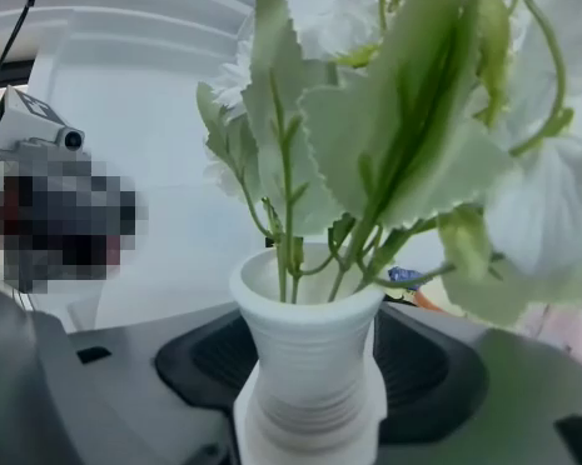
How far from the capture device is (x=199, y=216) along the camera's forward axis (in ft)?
1.25

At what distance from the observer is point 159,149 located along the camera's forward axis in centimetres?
53.5

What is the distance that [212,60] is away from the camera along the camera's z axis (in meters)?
0.56

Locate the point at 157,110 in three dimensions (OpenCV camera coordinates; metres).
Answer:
(-0.487, -0.415, 0.523)

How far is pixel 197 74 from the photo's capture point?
54.9cm

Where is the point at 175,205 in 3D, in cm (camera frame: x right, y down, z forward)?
(-24.3, -5.2, 36.8)

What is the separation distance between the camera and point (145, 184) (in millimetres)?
506

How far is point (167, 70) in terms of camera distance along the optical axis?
18.57 inches

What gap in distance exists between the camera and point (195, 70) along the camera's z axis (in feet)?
1.76

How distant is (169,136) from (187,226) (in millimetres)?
415

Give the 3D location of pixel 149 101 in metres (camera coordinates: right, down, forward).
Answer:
(-0.504, -0.434, 0.490)

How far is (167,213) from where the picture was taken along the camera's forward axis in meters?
0.36

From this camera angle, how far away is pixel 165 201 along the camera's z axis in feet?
1.20
